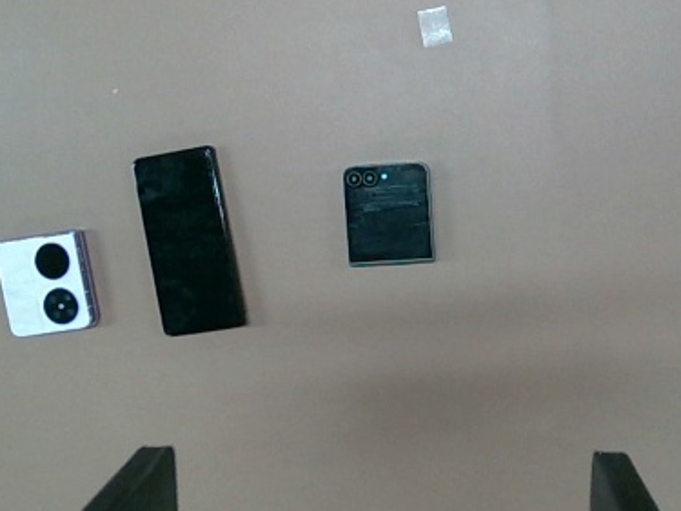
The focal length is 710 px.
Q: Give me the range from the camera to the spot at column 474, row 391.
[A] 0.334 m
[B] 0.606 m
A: [B] 0.606 m
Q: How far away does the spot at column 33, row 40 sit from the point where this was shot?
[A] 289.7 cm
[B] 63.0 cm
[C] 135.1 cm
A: [B] 63.0 cm
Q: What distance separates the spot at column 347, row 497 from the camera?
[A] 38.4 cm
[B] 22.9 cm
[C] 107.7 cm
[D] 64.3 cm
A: [D] 64.3 cm
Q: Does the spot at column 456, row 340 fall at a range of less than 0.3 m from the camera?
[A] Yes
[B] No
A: [B] No
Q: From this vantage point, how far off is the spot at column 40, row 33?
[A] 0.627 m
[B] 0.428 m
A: [A] 0.627 m
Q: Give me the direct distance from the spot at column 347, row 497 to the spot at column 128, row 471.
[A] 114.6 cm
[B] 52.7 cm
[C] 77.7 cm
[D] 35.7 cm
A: [B] 52.7 cm
